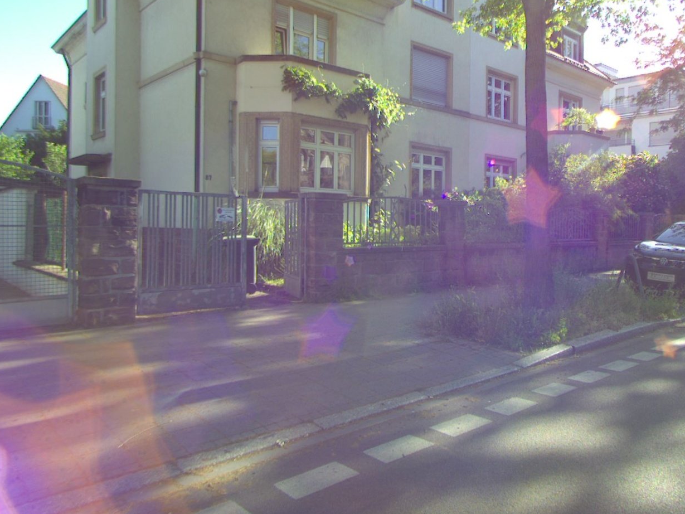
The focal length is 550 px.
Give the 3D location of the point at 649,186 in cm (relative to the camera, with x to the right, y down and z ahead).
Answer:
(1299, -285, 2227)

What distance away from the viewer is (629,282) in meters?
9.57

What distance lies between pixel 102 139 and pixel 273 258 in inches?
326

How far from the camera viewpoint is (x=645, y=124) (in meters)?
37.9

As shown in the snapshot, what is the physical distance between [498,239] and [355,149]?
4477 millimetres

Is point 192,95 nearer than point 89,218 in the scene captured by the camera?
No

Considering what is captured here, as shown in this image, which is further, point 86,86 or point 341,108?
point 86,86

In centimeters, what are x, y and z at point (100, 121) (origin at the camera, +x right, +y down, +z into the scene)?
(-754, -411, 1787)

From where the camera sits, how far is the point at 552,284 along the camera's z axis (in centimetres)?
786

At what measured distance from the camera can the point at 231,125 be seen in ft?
44.6

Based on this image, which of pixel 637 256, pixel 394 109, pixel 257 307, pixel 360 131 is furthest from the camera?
pixel 394 109

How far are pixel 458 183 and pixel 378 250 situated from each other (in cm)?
987

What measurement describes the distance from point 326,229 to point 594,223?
979 centimetres

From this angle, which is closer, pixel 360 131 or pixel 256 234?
pixel 256 234

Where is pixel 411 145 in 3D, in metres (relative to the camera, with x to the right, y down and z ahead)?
(2.23, -3.47, 17.54)

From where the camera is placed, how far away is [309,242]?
9469 mm

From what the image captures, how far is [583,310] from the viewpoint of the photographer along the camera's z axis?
7772 mm

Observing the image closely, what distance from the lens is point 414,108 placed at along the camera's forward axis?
57.8 feet

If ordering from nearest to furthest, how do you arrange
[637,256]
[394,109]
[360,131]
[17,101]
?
[637,256] → [360,131] → [394,109] → [17,101]

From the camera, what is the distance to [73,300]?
7.29m

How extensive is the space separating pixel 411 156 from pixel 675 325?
34.6ft

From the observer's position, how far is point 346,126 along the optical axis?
14.5 meters

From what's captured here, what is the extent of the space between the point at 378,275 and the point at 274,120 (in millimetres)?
5374
